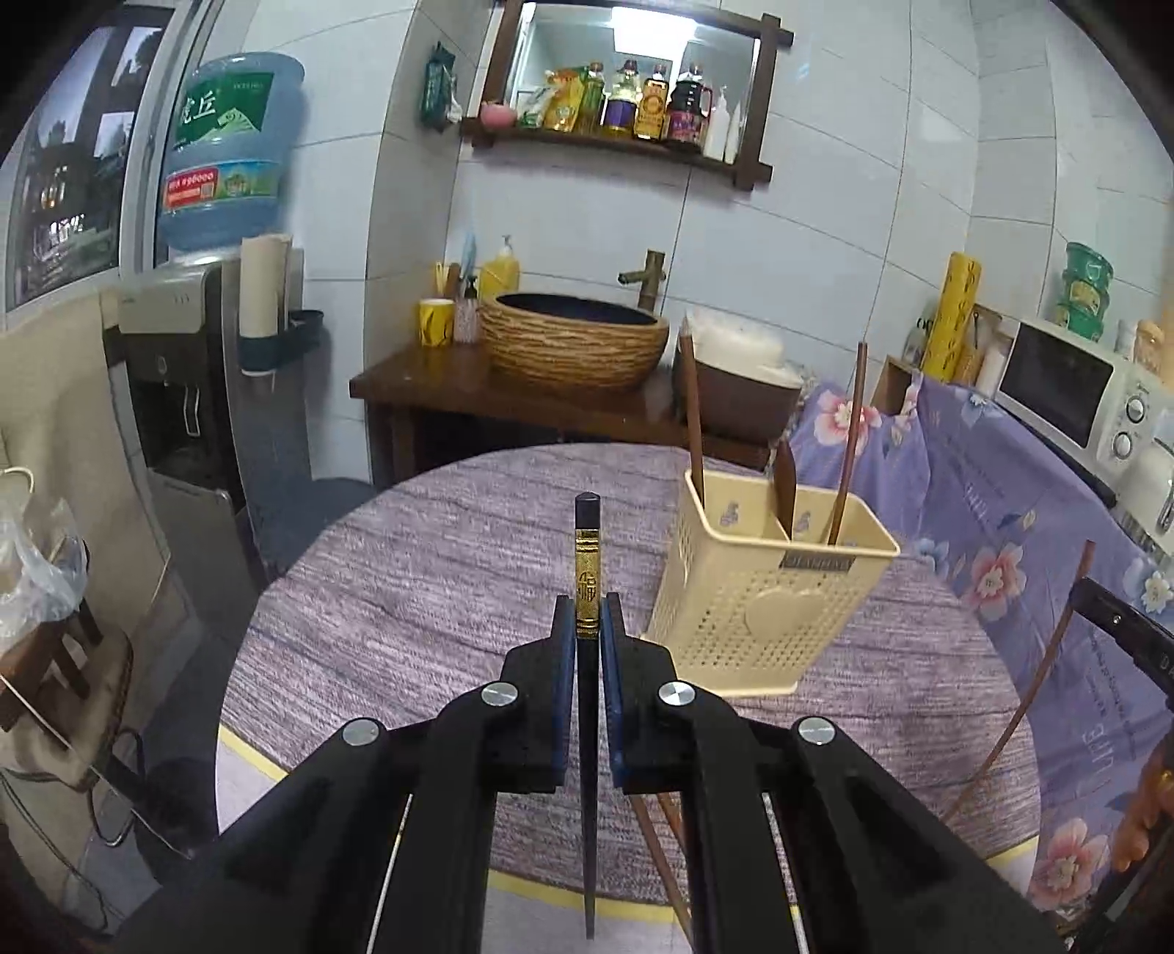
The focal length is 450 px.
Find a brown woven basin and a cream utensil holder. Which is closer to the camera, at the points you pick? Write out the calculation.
Brown woven basin: pixel (548, 339), depth ≈ 73.1 cm
Cream utensil holder: pixel (752, 604), depth ≈ 25.2 cm
Depths: 25.2 < 73.1
Answer: cream utensil holder
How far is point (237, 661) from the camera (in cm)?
24.7
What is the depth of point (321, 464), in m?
0.927
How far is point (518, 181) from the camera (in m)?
0.937
